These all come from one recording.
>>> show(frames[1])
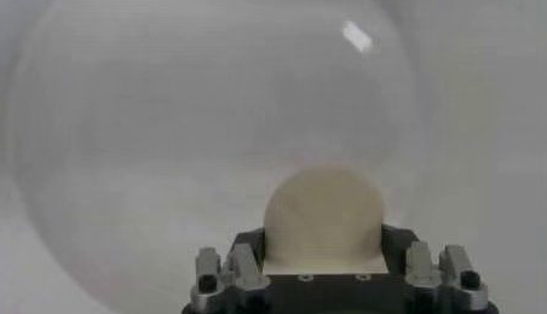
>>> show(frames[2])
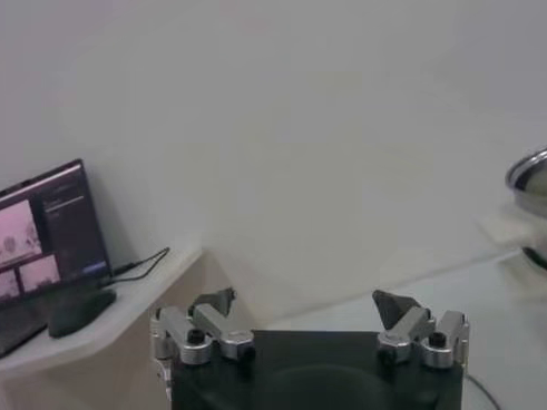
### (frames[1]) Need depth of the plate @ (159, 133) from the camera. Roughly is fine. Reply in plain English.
Somewhere near 31 cm.

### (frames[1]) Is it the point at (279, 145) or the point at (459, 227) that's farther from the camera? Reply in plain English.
The point at (459, 227), by depth.

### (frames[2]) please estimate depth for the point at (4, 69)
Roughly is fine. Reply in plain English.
I'd say 77 cm.

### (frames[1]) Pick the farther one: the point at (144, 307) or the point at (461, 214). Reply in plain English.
My answer is the point at (461, 214).

